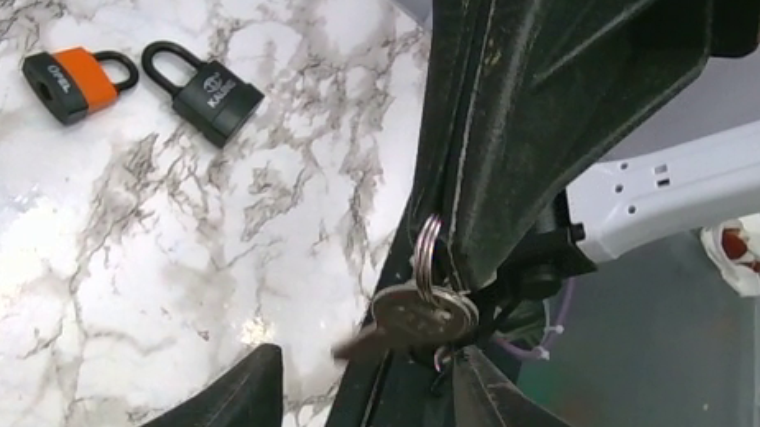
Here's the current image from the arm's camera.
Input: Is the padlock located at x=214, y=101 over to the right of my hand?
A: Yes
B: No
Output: B: No
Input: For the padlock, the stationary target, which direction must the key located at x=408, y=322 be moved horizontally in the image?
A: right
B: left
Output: B: left
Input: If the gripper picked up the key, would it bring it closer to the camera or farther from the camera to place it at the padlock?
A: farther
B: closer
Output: A: farther
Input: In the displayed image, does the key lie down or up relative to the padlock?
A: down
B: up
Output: A: down
